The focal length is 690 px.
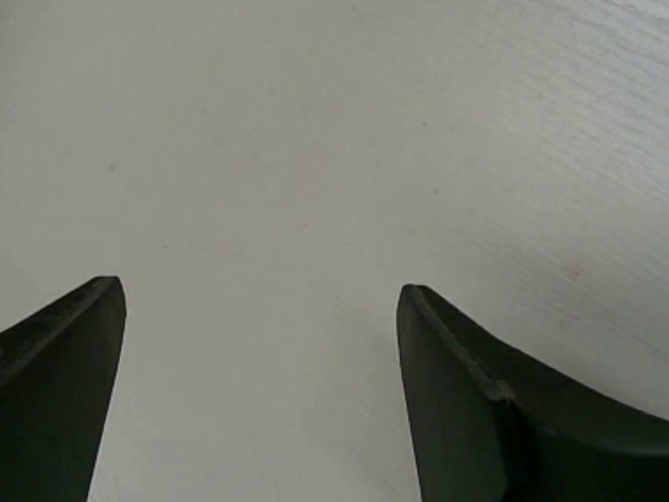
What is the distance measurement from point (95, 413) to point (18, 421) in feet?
0.13

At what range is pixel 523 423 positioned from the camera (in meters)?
0.08

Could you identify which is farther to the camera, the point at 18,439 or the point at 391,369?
the point at 391,369

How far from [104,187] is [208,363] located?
5.00 inches

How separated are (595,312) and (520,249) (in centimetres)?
3.8

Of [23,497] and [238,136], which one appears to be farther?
[238,136]

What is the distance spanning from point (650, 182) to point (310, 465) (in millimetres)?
206

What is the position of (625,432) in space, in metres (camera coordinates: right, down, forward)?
(0.030, 0.019, 0.074)

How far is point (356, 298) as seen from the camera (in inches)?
12.99

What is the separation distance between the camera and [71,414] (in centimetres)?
11.4

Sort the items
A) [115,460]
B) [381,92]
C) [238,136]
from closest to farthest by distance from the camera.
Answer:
[381,92]
[238,136]
[115,460]

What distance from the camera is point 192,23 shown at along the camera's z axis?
1.204ft

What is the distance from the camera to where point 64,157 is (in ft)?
1.41

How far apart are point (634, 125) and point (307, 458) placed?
216 millimetres

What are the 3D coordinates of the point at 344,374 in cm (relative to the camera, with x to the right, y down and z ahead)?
(0.4, 5.9, 33.7)

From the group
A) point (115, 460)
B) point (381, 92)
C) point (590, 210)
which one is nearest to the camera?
point (590, 210)

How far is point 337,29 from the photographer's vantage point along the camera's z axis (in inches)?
12.73

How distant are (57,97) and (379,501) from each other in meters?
0.31

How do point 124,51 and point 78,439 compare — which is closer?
point 78,439

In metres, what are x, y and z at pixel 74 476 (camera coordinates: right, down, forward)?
(-0.045, 0.039, 0.117)

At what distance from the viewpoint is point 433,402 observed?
118 mm

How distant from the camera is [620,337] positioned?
0.27 m

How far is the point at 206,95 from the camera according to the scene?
0.37 metres
